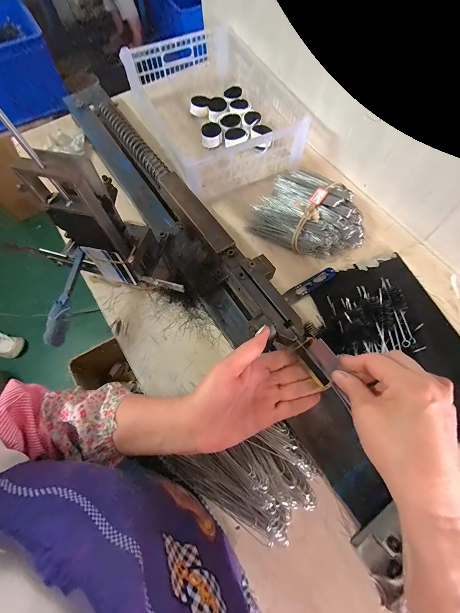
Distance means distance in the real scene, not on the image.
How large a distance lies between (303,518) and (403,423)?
0.879 feet

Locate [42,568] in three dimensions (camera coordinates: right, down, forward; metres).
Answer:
(-0.103, 0.144, 0.143)

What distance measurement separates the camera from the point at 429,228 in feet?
1.617

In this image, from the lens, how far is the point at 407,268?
0.492 meters

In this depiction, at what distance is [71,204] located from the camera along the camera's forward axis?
28.7 cm

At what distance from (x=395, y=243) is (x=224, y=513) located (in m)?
0.560

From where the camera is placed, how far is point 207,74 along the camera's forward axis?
0.681m

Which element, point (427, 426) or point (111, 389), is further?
point (111, 389)

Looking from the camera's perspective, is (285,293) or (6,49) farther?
(6,49)

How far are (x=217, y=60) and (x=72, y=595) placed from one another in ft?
3.053

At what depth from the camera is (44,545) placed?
0.153 m

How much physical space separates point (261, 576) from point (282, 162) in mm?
710

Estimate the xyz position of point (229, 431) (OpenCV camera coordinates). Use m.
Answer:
(0.000, 0.120, 0.250)

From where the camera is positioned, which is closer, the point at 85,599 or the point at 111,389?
the point at 85,599

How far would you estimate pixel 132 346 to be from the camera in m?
0.452

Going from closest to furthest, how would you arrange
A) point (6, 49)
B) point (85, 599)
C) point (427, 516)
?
point (85, 599) → point (427, 516) → point (6, 49)

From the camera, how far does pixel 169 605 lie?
0.174m

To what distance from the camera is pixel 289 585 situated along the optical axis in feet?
1.110

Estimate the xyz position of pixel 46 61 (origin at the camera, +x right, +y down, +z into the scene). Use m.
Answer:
(-0.669, -0.891, 0.944)

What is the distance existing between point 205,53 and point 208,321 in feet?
2.191

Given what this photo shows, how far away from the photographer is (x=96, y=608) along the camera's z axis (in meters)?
0.139

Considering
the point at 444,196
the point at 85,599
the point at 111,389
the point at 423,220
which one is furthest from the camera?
the point at 423,220

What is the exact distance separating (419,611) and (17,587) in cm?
25.1
